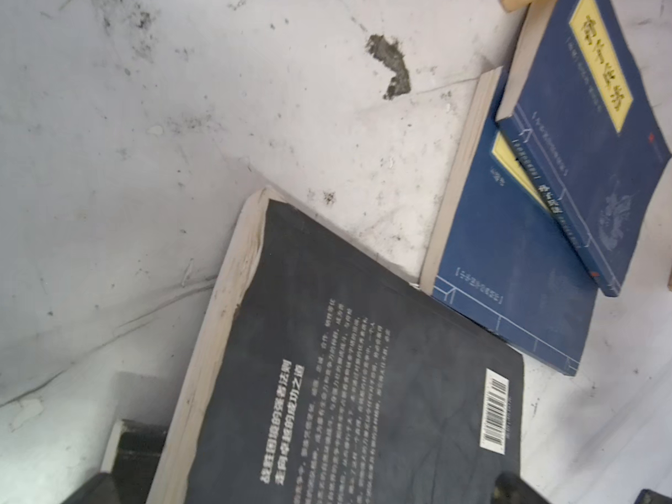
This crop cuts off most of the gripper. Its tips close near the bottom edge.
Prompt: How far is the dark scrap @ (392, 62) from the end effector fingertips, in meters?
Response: I estimate 0.185 m.

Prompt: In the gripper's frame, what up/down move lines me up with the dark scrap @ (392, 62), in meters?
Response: It's 0.097 m up.

